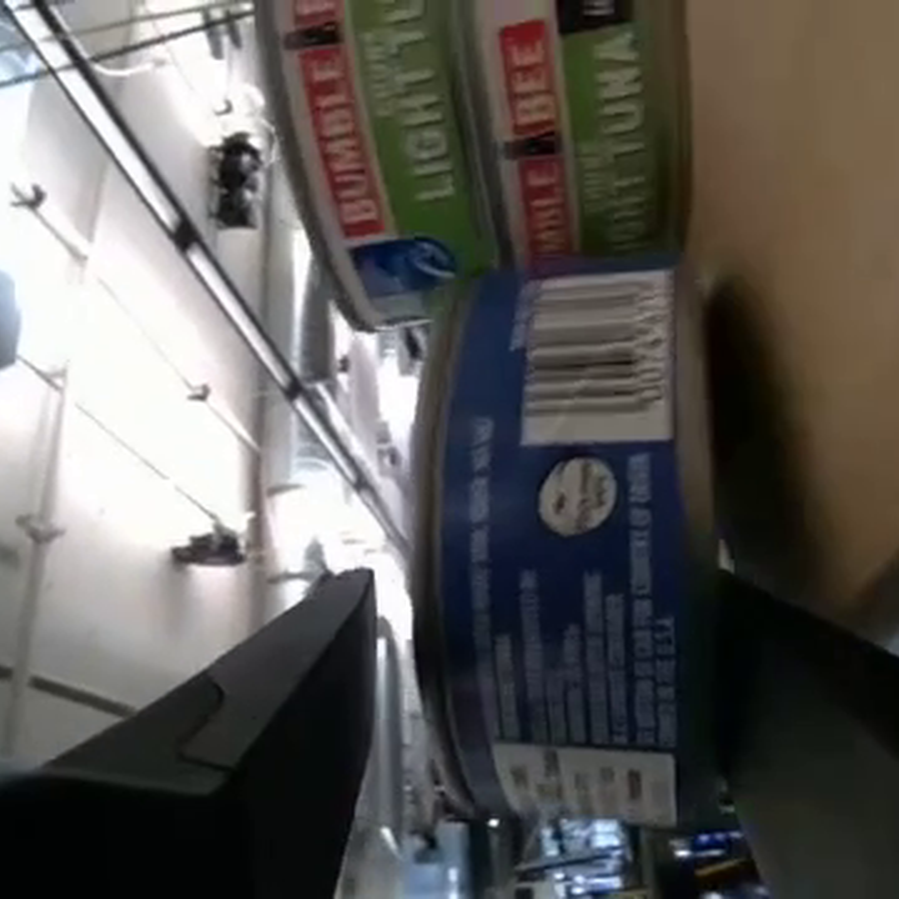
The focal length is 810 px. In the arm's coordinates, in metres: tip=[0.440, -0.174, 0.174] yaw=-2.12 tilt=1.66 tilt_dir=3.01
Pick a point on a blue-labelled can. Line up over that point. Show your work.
Blue-labelled can: at (568, 550)
Spot straight below the gripper: (782, 559)
Offset right in the picture: about -0.015 m
Offset up in the picture: about 0.006 m
Picture right, in the arm's axes = (cos(yaw), sin(yaw)) = (cos(-2.12), sin(-2.12)) = (-0.522, -0.853)
Picture up, in the arm's axes = (-sin(yaw), cos(yaw)) = (0.853, -0.522)
Move = offset right * picture right + offset up * picture up = -0.015 * (-0.522, -0.853) + 0.006 * (0.853, -0.522) = (0.013, 0.010) m
Target = tip + move = (0.440, -0.174) + (0.013, 0.010) = (0.453, -0.164) m
Length of the move = sqrt(0.013^2 + 0.010^2) = 0.016 m
Lined up before moving (within 0.02 m)? 0.016 < 0.02, so yes
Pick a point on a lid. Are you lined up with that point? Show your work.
Lid: at (433, 623)
Spot straight below the gripper: (782, 559)
Offset right in the picture: about -0.009 m
Offset up in the picture: about 0.009 m (as if seen from straight overhead; perspective puts the point's pixel below the landing spot)
Picture right, in the arm's axes = (cos(yaw), sin(yaw)) = (cos(-2.12), sin(-2.12)) = (-0.522, -0.853)
Picture up, in the arm's axes = (-sin(yaw), cos(yaw)) = (0.853, -0.522)
Move = offset right * picture right + offset up * picture up = -0.009 * (-0.522, -0.853) + 0.009 * (0.853, -0.522) = (0.012, 0.003) m
Target = tip + move = (0.440, -0.174) + (0.012, 0.003) = (0.452, -0.171) m
Length of the move = sqrt(0.012^2 + 0.003^2) = 0.012 m
Lined up (within 0.02 m)? 0.012 < 0.02, so yes
